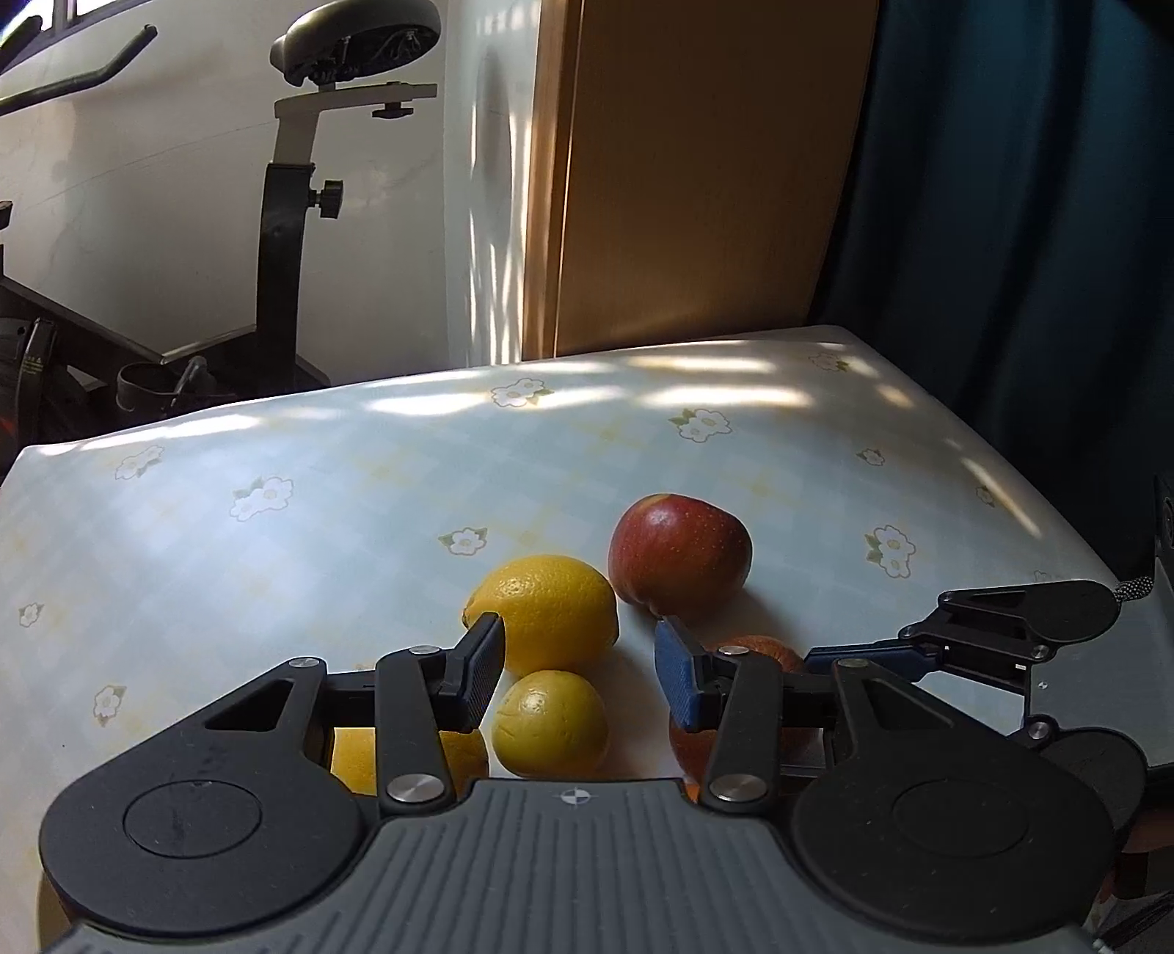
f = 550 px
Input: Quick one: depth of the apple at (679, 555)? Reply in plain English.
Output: Depth: 24.2cm.
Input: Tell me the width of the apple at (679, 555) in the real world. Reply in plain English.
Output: Just about 6.7cm.
